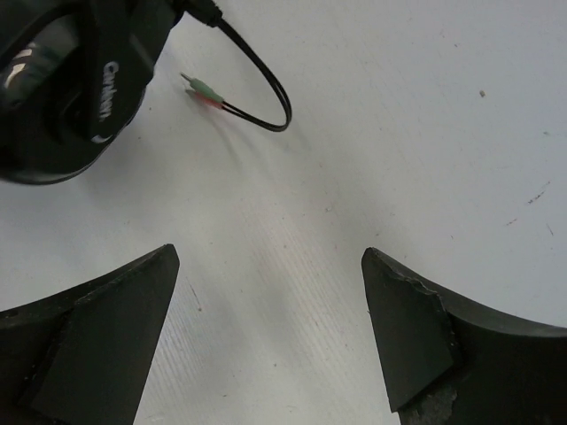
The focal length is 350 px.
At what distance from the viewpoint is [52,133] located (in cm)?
12.8

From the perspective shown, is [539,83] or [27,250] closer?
[27,250]

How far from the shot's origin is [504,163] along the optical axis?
1.066ft

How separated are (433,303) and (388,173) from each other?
238 mm

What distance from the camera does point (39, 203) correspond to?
0.893 feet

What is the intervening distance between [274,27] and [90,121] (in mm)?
249

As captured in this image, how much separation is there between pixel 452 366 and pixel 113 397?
88mm

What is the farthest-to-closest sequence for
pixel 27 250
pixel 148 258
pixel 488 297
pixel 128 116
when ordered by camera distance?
pixel 488 297 → pixel 27 250 → pixel 128 116 → pixel 148 258

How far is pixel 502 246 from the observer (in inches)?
12.17

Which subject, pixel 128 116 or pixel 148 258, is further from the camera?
pixel 128 116

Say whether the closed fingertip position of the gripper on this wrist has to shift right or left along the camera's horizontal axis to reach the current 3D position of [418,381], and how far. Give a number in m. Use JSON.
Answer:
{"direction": "right", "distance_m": 0.042}

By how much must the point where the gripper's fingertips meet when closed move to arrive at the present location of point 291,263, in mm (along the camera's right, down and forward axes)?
(13, 21, 136)

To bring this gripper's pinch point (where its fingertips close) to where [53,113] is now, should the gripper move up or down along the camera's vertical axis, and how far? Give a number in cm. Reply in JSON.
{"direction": "up", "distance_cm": 5.4}

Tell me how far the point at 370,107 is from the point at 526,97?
163 millimetres

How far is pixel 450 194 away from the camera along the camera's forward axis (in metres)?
0.313

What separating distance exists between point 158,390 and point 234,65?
0.278m

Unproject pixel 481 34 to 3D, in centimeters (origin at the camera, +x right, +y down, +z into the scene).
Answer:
(20.1, -18.6, 34.9)

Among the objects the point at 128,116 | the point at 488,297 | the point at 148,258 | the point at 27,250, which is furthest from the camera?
the point at 488,297

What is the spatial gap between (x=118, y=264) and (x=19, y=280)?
7.3 cm

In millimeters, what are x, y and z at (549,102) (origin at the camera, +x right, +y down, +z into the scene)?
(266, -116, 343)

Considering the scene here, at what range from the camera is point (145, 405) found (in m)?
0.254

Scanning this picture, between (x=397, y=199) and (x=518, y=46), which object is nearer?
(x=397, y=199)

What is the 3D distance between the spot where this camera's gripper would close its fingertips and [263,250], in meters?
0.136

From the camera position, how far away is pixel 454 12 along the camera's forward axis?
35.0 cm

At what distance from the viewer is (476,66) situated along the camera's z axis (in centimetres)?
34.1

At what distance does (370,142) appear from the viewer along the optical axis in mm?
313

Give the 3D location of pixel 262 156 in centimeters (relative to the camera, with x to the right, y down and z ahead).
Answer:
(-1.8, -5.3, 30.0)
